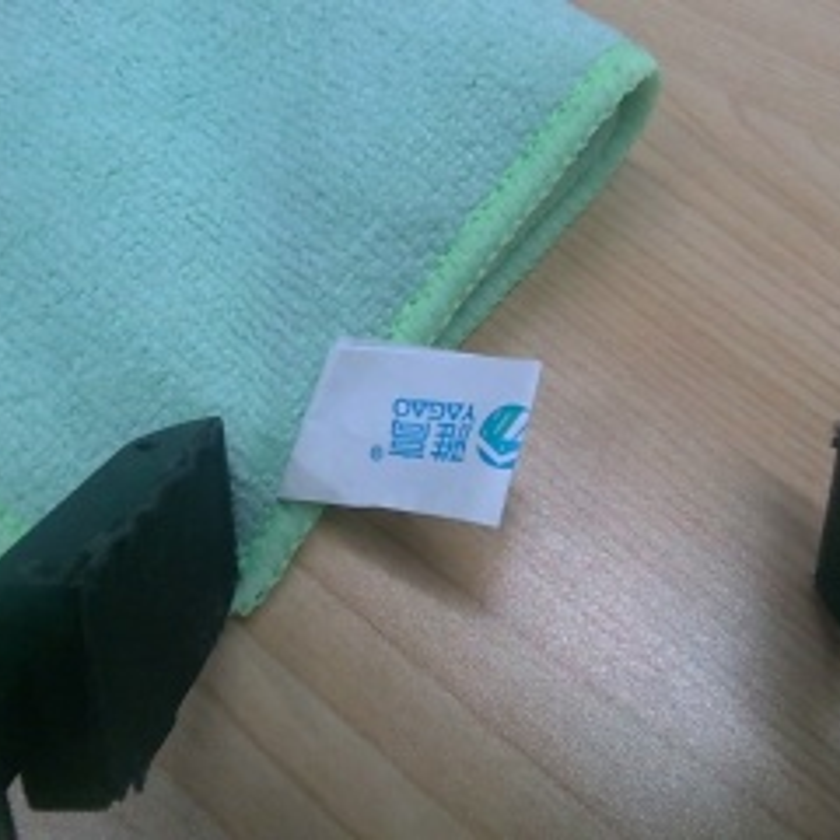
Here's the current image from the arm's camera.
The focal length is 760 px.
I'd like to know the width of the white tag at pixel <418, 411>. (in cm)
Just about 2.7 cm.

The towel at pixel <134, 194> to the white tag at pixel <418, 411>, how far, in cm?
~5.2 cm

